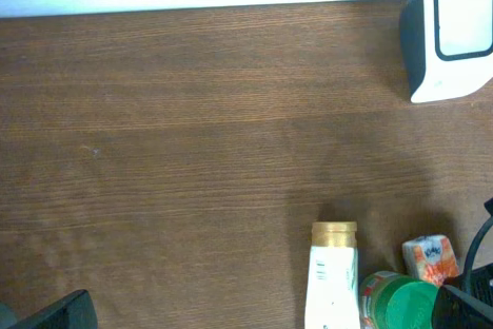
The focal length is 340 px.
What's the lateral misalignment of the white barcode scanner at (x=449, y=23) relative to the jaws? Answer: 0.192 meters to the right.
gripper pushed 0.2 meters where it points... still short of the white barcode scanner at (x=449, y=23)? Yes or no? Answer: Yes.
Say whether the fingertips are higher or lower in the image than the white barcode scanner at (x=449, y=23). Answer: Lower.
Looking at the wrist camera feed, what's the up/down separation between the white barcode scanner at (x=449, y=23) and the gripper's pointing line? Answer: 0.069 meters up.
